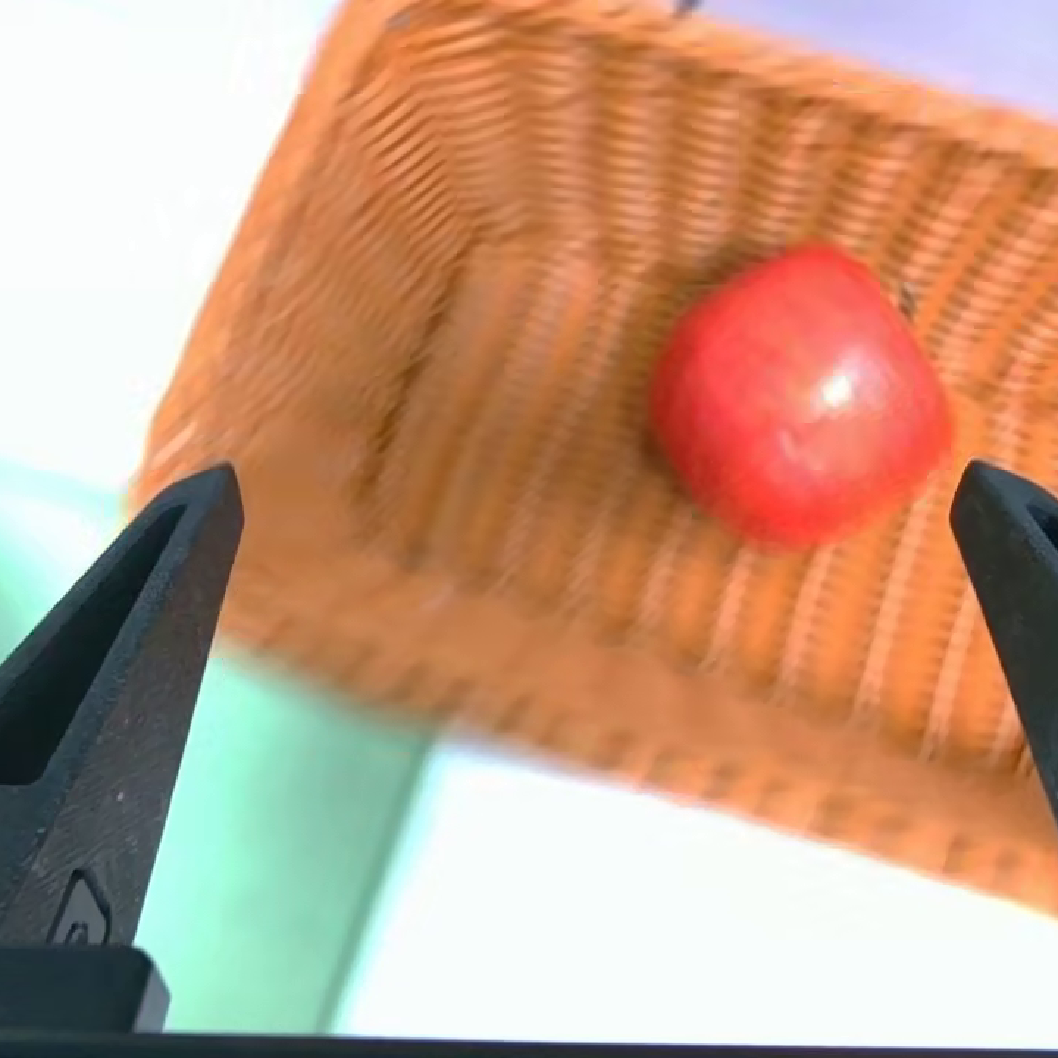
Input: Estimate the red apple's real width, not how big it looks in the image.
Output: 7.5 cm
